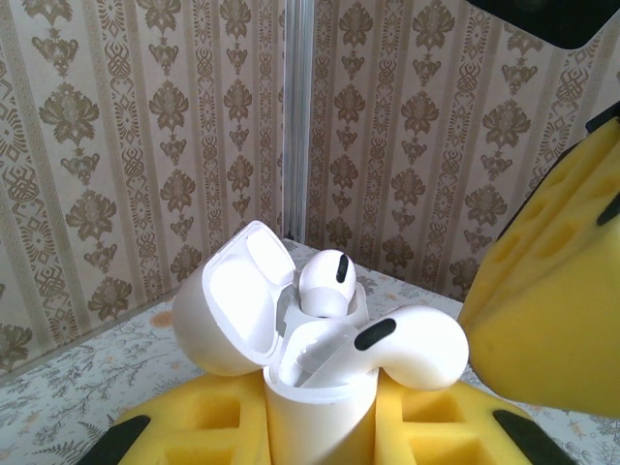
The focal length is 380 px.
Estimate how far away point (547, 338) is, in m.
0.060
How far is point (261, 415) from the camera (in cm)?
6.8
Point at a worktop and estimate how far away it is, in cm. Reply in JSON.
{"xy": [58, 397], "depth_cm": 43.2}
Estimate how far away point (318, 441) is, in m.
0.069
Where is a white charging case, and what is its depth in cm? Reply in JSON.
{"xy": [315, 401], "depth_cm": 6.6}
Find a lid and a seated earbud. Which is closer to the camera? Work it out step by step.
Lid: at (237, 310), depth ≈ 7.4 cm
Seated earbud: at (325, 281), depth ≈ 9.5 cm
Compare the depths: 7.4 < 9.5
Closer to the camera: lid
